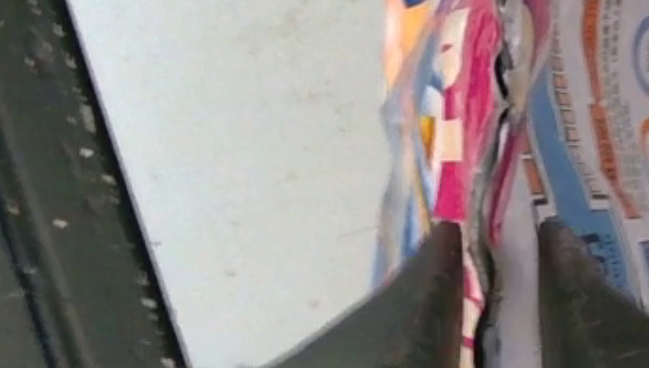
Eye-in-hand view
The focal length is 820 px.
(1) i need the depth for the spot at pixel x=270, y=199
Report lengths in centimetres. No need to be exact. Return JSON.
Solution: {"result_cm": 44}
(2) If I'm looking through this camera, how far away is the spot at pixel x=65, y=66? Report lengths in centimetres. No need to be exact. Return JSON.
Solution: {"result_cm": 45}
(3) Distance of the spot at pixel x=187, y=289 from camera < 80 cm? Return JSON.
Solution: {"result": true}
